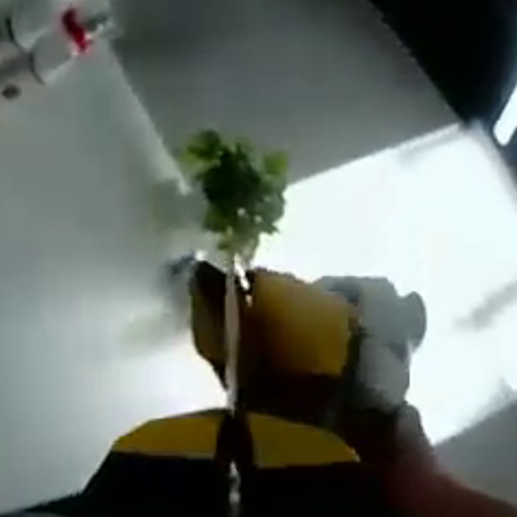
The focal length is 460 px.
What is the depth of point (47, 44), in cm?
36.8
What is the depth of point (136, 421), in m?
0.495
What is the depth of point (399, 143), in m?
2.779
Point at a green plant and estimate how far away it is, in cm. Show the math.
Pixel: (244, 182)
Opposite edges: (215, 235), (246, 143)
Span in the image = sqrt((246 - 215)**2 + (235 - 143)**2) = 97 px
Real span ~ 27.1 cm
Distance = focal length * real span / span in the image = 460 * 27.1 / 97 = 128.5 cm
